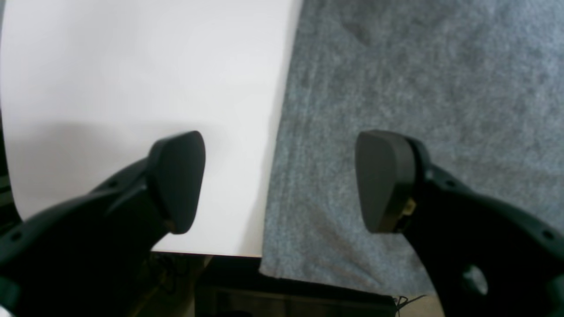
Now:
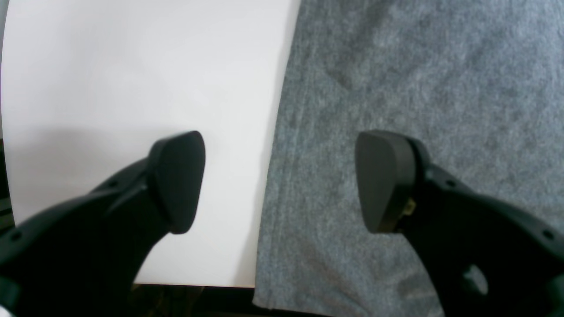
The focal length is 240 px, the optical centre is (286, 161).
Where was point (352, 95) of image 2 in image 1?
[370, 51]
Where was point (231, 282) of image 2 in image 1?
[237, 251]
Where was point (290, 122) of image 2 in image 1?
[302, 80]
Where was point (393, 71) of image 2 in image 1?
[418, 24]
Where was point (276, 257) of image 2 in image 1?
[284, 225]
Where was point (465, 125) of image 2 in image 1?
[493, 85]
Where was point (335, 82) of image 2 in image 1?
[353, 36]
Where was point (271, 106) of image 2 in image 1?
[282, 63]
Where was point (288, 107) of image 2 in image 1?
[300, 64]
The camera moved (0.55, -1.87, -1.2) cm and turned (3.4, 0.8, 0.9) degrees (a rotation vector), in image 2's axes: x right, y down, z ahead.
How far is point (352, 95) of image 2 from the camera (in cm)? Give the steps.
In image 1: (370, 51)
Lens distortion: small
With the camera's turn undone = (370, 51) rotated by (-3.4, -0.8, -0.9) degrees = (363, 67)
Parallax in y = 67 − 95 = -28 px
Pixels from centre = 67 − 161 = -94 px
Depth = (focal length × move down − pixels from centre × move ahead) / parallax = (240 × (-1.87) − (-94) × (-1.2)) / (-28) = (-448.8 − 112.8) / (-28) = -561.6 / (-28) = 20.1 cm
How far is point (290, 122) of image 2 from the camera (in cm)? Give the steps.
In image 1: (302, 80)
Lens distortion: small
With the camera's turn undone = (302, 80) rotated by (-3.4, -0.8, -0.9) degrees = (297, 95)
Parallax in y = 95 − 122 = -27 px
Pixels from centre = 95 − 161 = -66 px
Depth = (focal length × move down − pixels from centre × move ahead) / parallax = (240 × (-1.87) − (-66) × (-1.2)) / (-27) = (-448.8 − 79.2) / (-27) = -528 / (-27) = 19.6 cm
